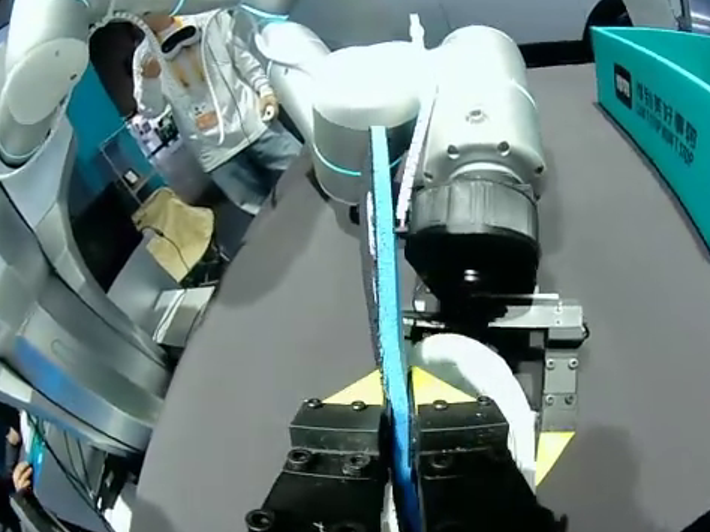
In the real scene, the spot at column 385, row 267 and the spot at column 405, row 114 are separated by 19 cm, point to point.
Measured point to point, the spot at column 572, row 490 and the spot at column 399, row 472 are 15 cm apart.
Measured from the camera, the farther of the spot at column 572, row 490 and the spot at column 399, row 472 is the spot at column 572, row 490.
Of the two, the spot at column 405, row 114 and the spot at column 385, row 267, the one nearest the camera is the spot at column 385, row 267.
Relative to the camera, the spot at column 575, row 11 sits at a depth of 127 cm.
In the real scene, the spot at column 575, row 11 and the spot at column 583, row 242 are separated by 242 cm, point to point.
